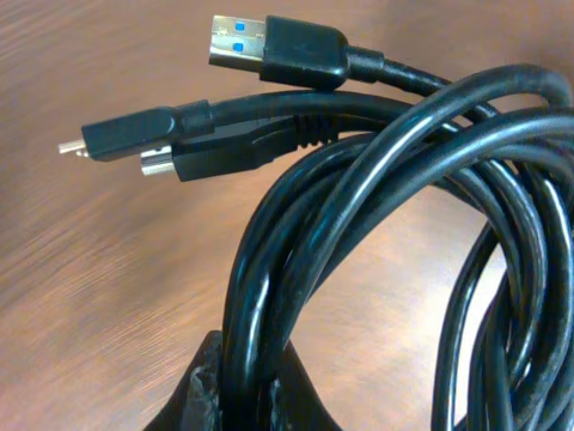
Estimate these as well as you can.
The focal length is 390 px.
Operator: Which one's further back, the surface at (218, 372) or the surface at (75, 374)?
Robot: The surface at (75, 374) is the more distant one.
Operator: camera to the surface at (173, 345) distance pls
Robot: 26.3 cm from the camera.
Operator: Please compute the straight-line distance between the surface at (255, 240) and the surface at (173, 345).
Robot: Close to 20.7 cm.
